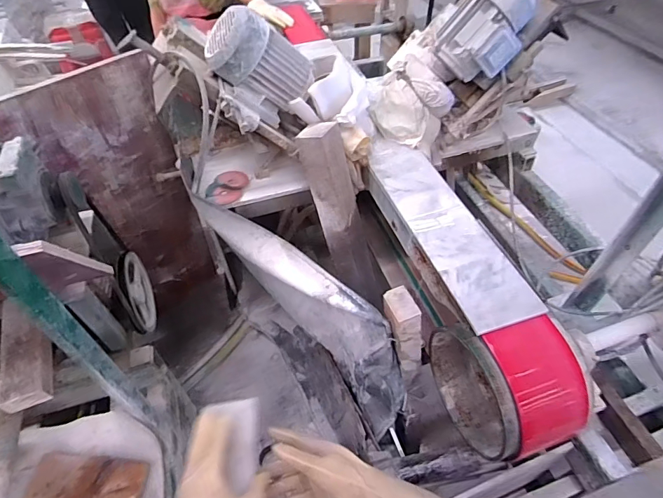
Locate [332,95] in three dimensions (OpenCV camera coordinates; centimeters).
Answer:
(0.2, -36.6, 98.3)

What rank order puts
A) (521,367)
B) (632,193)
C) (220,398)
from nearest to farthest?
(521,367)
(220,398)
(632,193)

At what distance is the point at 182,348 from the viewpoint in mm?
1491

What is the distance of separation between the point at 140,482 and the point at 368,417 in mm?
564

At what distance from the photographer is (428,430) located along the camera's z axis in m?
1.370

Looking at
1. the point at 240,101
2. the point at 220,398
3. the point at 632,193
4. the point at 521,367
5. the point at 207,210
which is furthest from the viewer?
the point at 632,193

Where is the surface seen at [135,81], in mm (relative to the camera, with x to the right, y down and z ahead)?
(-489, -417, 1031)

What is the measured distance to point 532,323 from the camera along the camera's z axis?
742 millimetres

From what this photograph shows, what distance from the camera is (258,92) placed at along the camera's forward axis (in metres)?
0.943

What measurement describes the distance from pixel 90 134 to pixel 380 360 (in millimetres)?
895

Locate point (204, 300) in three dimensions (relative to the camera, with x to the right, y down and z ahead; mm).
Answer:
(-482, 196, 1576)

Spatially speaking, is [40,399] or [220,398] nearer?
[40,399]

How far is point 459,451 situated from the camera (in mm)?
931

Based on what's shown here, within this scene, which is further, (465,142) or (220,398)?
(220,398)

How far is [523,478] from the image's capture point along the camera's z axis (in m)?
0.861

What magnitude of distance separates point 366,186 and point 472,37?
0.430 m

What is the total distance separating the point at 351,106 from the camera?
3.182 feet

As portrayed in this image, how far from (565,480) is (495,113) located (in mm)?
961

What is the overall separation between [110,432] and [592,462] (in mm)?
1047

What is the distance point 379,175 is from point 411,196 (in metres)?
0.101

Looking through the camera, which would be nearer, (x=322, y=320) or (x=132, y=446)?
(x=132, y=446)

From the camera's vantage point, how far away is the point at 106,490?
0.838 meters

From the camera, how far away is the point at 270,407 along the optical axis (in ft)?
4.529
